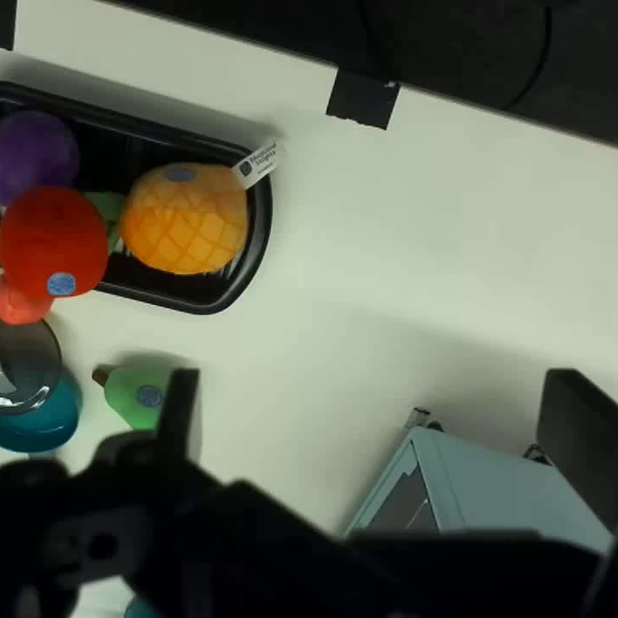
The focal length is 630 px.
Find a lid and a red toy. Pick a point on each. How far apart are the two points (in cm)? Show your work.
Lid: at (4, 367), depth ~ 56.9 cm
Red toy: at (54, 245), depth ~ 42.5 cm
Difference across the image ~ 13.0 cm
Depth difference = 56.9 - 42.5 = 14.4 cm
Straight-line distance = sqrt(difference across the image**2 + depth difference**2) = sqrt(13.0**2 + 14.4**2) = 19.4 cm
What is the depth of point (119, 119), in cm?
47.3
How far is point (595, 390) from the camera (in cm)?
14.0
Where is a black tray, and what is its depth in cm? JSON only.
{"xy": [130, 144], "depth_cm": 50.0}
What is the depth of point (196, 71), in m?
0.477
